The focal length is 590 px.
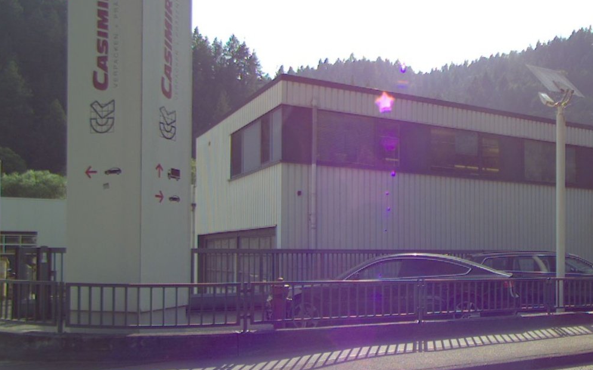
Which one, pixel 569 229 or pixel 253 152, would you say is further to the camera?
pixel 569 229

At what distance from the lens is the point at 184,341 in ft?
23.6

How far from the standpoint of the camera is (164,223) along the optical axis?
8.75 meters

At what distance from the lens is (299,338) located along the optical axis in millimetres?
7626

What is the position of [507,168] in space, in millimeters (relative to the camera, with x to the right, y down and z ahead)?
(7572, -601, 20395)

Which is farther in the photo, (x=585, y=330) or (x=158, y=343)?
(x=585, y=330)

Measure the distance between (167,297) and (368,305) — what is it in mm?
3357

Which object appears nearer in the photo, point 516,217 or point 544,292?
point 544,292

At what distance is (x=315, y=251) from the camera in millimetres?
17088

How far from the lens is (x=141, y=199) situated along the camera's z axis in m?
8.27

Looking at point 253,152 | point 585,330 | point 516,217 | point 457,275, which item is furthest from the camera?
point 516,217

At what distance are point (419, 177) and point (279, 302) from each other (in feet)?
37.4

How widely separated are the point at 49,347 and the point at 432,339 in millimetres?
4732

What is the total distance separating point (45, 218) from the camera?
4463cm

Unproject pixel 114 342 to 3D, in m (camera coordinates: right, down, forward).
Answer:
(-2.12, 1.80, 7.18)

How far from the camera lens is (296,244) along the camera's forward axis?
1646 centimetres

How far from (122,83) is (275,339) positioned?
3.85 m

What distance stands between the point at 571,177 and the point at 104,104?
61.1 feet

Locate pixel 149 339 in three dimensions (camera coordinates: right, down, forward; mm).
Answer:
(-1723, 1774, 7165)

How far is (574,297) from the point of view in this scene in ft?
32.3

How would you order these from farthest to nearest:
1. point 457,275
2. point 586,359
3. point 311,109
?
point 311,109 → point 457,275 → point 586,359

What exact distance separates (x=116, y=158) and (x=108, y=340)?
2.41 m

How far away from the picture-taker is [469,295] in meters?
9.64
